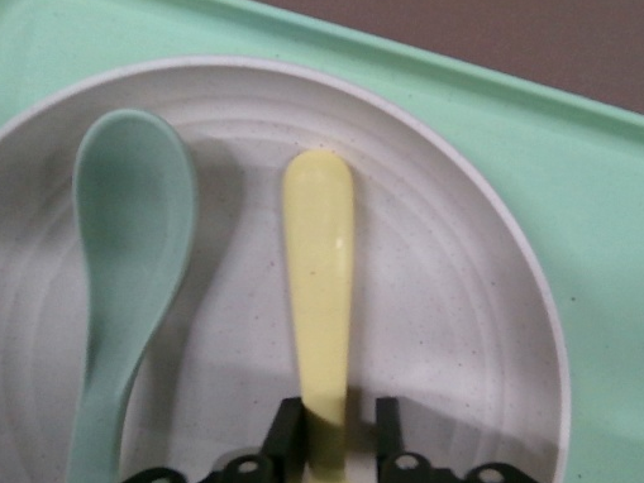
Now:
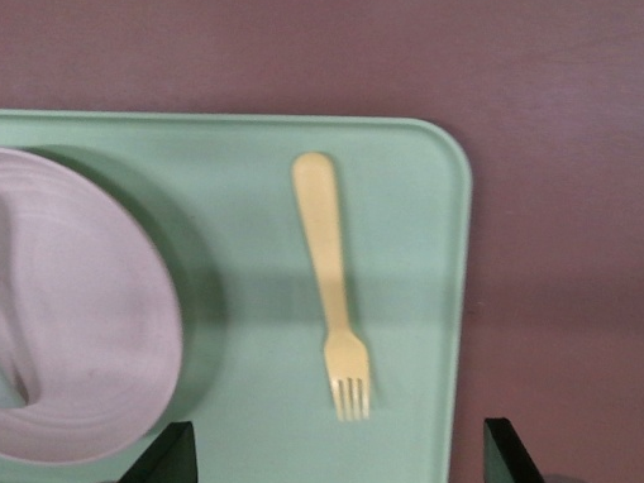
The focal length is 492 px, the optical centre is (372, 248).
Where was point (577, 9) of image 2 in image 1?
out of view
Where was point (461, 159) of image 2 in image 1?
out of view
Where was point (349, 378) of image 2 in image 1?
out of view
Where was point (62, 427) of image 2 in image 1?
out of view
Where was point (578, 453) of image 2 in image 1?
out of view
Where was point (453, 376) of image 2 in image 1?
out of view
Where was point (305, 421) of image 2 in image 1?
out of view
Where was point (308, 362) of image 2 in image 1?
out of view
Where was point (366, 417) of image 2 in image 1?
out of view
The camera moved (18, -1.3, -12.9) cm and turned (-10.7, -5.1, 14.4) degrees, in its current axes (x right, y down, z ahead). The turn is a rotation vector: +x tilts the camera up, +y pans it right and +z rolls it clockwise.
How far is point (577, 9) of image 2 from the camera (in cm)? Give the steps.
In image 1: out of view, so can't triangulate
Estimated depth ≈ 23.9 cm
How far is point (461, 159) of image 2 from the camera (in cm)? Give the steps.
In image 1: out of view, so can't triangulate
Estimated depth ≈ 25.1 cm
